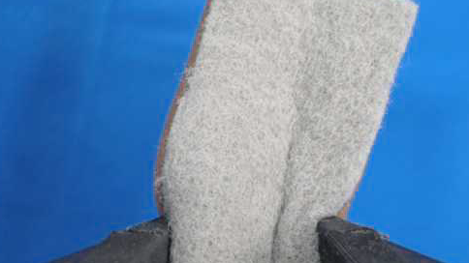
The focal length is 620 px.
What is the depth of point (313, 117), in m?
0.15
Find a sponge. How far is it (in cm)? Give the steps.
Position in the image: (272, 127)
Endpoints: (165, 137), (356, 185)
Size in pixels = √((356 − 165)² + (185 − 137)²) = 197 px
Actual size ≈ 4.9 cm
Depth = focal length × actual size / size in pixels = 620 × 4.9 / 197 = 15.4 cm
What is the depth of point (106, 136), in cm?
29.1
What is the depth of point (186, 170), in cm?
14.5
